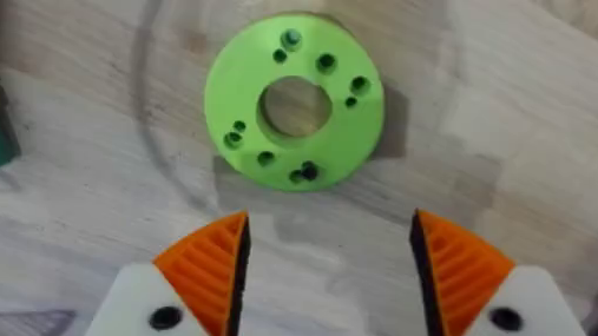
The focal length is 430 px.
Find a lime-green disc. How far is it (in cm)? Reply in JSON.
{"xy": [238, 94], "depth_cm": 20.5}
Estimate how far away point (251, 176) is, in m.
0.227
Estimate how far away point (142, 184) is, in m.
0.249
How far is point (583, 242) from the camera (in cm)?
28.0
